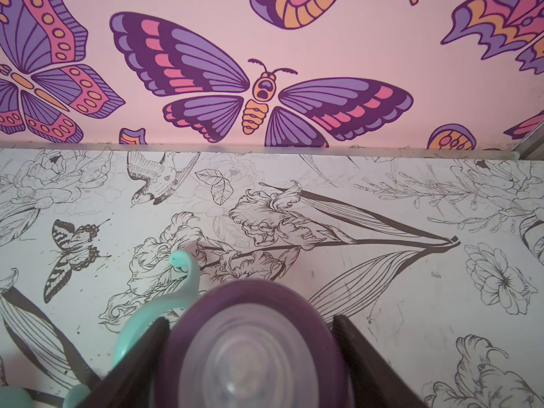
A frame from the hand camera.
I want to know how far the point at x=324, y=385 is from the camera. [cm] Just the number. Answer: 7.3
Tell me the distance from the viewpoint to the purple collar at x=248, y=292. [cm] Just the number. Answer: 8.1
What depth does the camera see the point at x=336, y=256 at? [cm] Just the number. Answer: 25.4
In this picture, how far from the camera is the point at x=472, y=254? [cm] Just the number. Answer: 26.4
